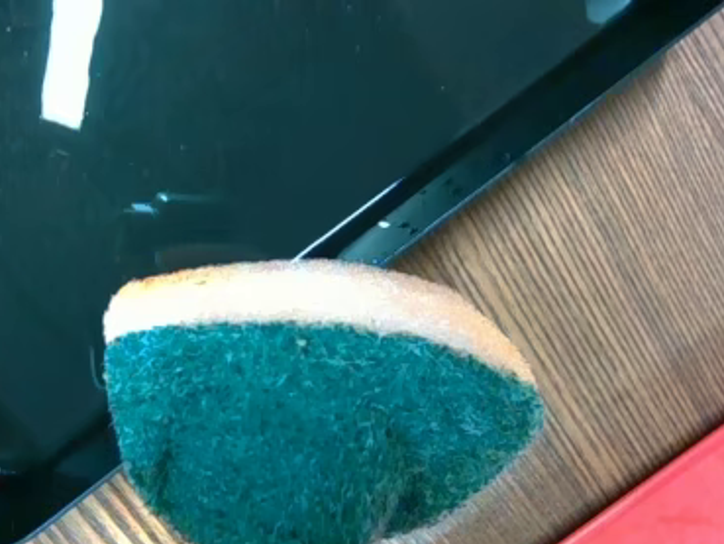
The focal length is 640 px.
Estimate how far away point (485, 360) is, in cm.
7.2
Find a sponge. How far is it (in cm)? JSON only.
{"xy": [324, 401], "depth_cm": 7.0}
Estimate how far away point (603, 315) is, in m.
0.215
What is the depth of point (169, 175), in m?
0.181
